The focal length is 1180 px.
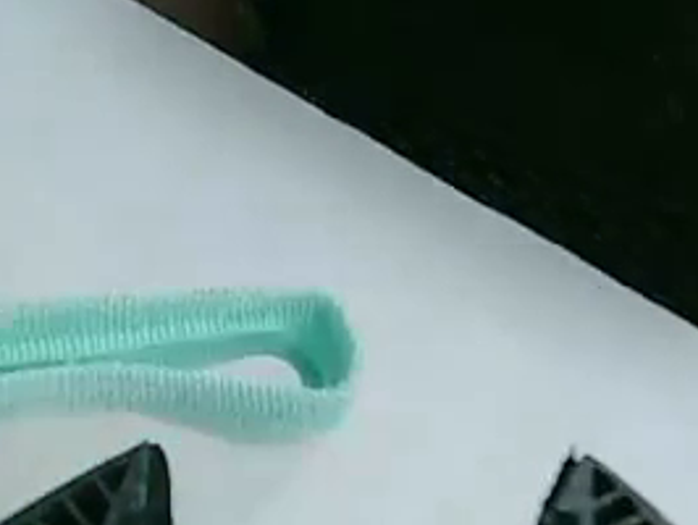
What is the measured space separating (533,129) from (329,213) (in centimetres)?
23.6

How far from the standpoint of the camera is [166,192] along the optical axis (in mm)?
534

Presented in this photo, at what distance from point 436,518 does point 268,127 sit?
0.728 feet

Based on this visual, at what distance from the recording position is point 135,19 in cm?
61.2

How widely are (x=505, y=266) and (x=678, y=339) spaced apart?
86 mm

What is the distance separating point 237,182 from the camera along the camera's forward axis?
55.2cm

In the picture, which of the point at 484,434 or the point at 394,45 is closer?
the point at 484,434

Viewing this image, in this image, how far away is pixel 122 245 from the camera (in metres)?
0.505

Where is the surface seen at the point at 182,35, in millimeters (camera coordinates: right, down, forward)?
(-87, -119, 614)

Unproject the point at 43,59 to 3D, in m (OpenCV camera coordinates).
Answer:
(-0.149, -0.100, 0.570)

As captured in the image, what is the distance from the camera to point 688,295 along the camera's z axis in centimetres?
76.6

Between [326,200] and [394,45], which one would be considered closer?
[326,200]

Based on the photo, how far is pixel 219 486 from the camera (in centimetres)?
43.6

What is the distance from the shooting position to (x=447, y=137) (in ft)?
2.621

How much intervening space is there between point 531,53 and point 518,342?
0.797 feet

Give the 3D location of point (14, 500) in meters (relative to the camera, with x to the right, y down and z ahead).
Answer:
(-0.117, 0.084, 0.406)

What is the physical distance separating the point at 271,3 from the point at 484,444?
450 millimetres

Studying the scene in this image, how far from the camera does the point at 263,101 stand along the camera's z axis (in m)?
0.598

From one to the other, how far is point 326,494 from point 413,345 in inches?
3.64

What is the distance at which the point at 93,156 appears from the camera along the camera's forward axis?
537mm
